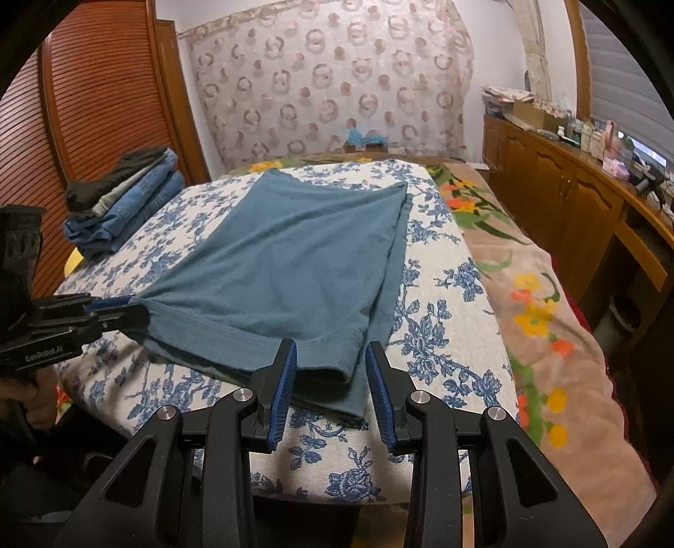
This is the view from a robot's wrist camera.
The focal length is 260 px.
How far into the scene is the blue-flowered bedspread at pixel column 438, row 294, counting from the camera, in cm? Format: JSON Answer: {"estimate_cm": 19.2}
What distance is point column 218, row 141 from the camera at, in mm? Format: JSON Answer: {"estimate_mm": 1989}
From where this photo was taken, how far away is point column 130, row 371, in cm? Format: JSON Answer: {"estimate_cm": 16.6}
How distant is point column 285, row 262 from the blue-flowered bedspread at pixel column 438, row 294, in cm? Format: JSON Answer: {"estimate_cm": 13.4}
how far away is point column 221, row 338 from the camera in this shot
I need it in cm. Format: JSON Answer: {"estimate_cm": 16.6}
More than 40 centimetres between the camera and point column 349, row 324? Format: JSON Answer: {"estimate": false}
